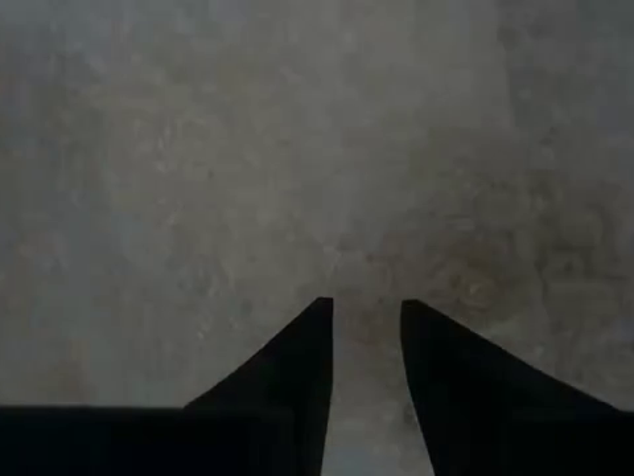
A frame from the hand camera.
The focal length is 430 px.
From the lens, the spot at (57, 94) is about 14.8 centimetres away.
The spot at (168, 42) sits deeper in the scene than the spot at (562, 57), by 3.5 centimetres.
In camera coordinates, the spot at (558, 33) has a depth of 9.6 centimetres.
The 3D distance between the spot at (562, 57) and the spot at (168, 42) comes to 10.9 centimetres.
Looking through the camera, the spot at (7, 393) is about 17.1 centimetres away.
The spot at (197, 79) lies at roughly 12.9 centimetres from the camera.
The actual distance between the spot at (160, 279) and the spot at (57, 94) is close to 7.4 centimetres.
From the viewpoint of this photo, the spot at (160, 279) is 14.0 centimetres away.
